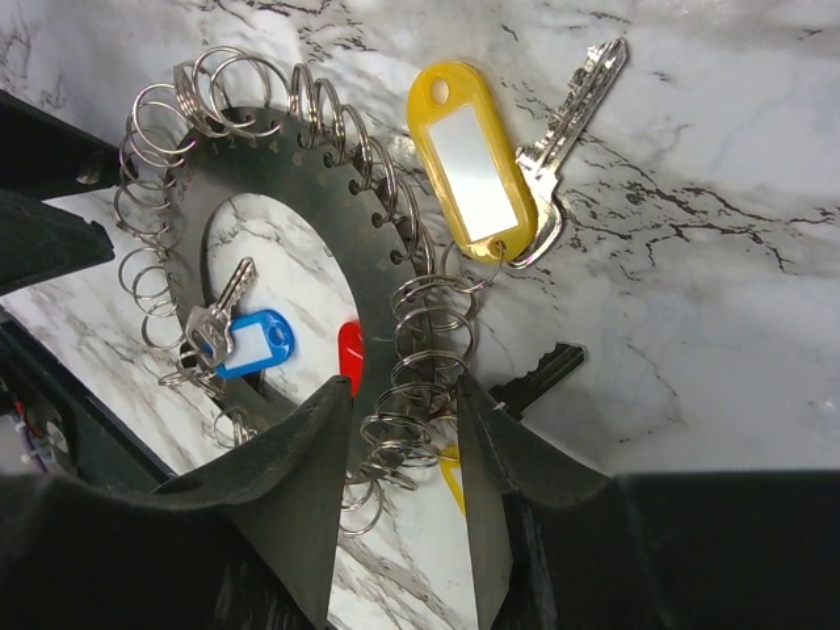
hand lined up w/ the yellow tag located at (482, 190) to within 4 cm? Write 1 for yes and 0 for no.
Answer:
0
hand lined up w/ the red tag located at (351, 347) to within 1 cm? Write 1 for yes and 0 for no.
Answer:
0
hand lined up w/ the blue tag located at (264, 340) to within 2.9 cm? Write 1 for yes and 0 for no.
Answer:
0
hand lined up w/ the silver key located at (541, 160) to within 4 cm? Write 1 for yes and 0 for no.
Answer:
0
Distance of the blue tag located at (264, 340) from the lens, in cm? Reply in plain English.
Answer:
19.9 cm, roughly.
